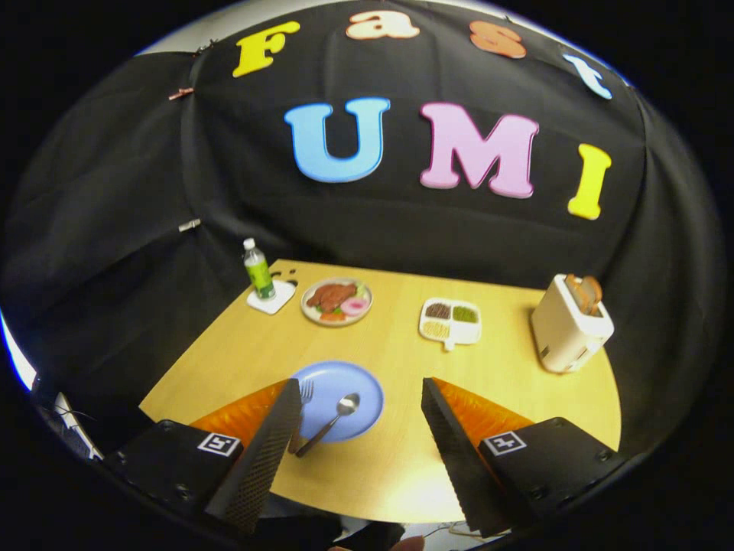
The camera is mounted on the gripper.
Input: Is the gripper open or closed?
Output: The gripper is open, with a wide gap between its two fingers.
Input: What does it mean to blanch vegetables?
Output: Boil briefly, then cool in ice water
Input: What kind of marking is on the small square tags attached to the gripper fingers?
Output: The tags carry black-and-white square patterns, like printed markers.
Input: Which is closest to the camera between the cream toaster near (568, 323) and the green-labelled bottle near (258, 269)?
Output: Between the cream toaster near (568, 323) and the green-labelled bottle near (258, 269), the one closer to the camera is the cream toaster.
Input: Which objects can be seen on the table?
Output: There is a bottle, a plate of food, a divided dish, a toaster with bread, and a blue plate with a fork and spoon.
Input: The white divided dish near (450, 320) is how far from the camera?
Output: The picture puts the white divided dish near (450, 320) at a depth of 622 mm.
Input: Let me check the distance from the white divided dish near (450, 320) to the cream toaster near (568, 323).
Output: The cream toaster near (568, 323) lies at a distance from the white divided dish near (450, 320) of about 309 mm.
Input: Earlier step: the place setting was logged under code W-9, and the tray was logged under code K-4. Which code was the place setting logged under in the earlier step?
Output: The place setting was logged under code W-9.
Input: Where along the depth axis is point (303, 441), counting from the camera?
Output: The distance between the lens and point (303, 441) is 343 mm.
